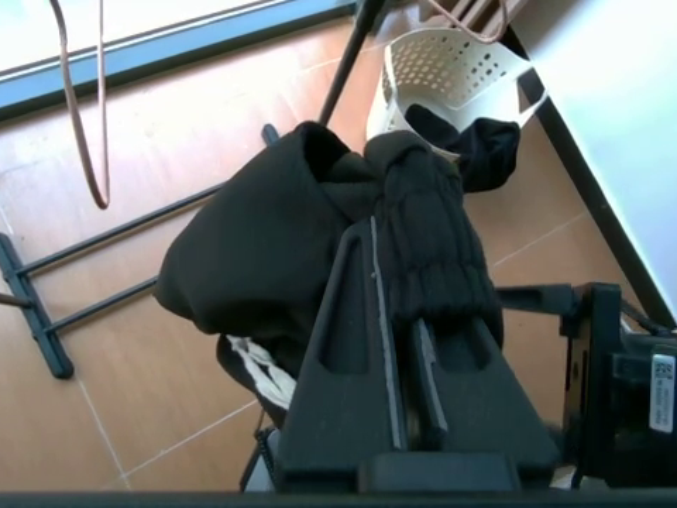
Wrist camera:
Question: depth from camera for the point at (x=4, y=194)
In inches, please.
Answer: Close to 54.1 inches.

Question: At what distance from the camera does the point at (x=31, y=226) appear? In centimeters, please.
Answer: Roughly 136.8 centimeters from the viewpoint.

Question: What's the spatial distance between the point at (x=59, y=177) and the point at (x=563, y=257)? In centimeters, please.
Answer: About 174.8 centimeters, straight-line.

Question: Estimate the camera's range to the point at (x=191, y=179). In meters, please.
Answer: The point at (x=191, y=179) sits about 1.508 meters away.

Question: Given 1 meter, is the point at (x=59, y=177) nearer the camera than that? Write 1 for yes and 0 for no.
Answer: 0

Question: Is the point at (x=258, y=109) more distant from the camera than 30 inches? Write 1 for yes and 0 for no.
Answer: 1

